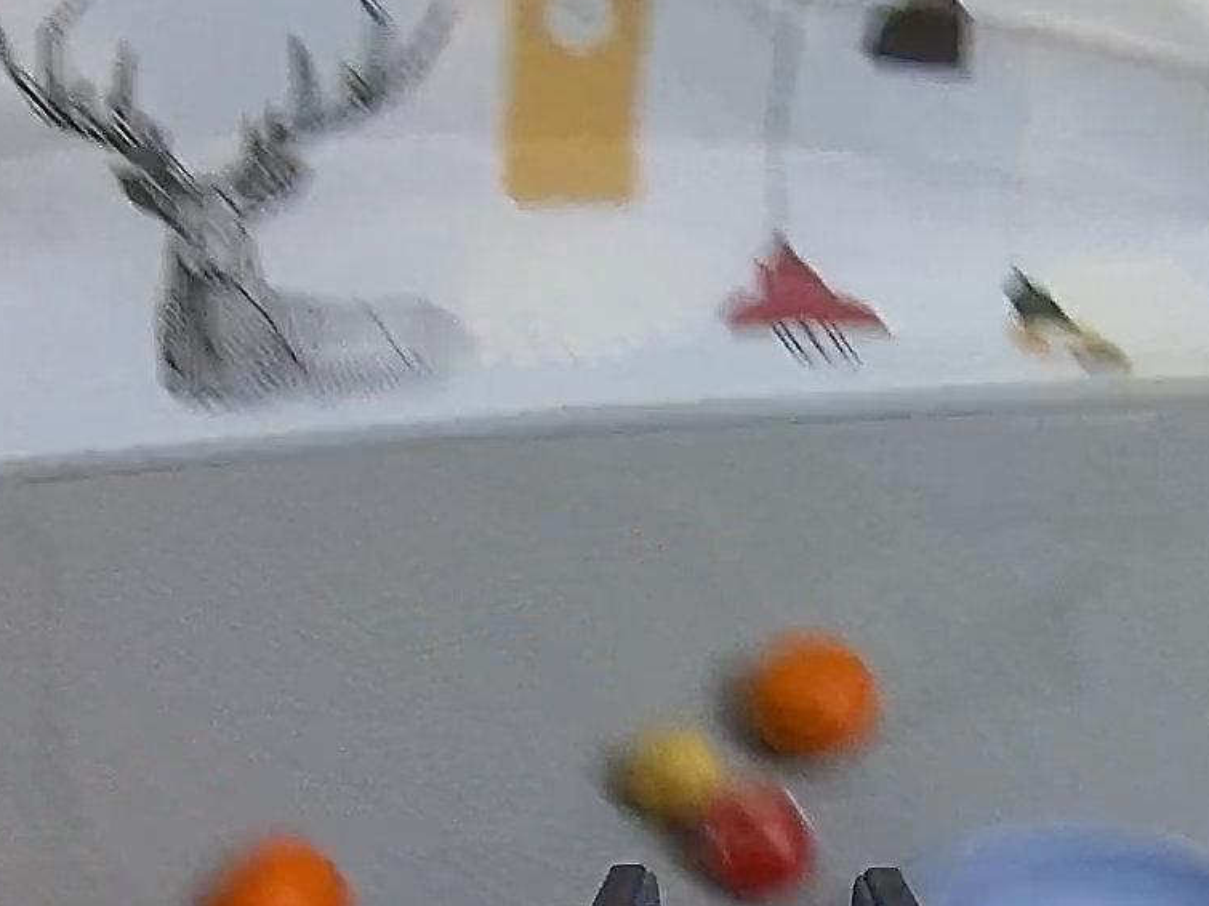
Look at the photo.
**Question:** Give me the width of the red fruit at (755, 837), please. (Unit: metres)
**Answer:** 0.034m

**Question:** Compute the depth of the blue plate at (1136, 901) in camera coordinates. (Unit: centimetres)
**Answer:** 33.5cm

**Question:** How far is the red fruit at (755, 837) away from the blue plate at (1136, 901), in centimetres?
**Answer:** 11.7cm

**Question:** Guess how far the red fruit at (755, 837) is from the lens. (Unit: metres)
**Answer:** 0.319m

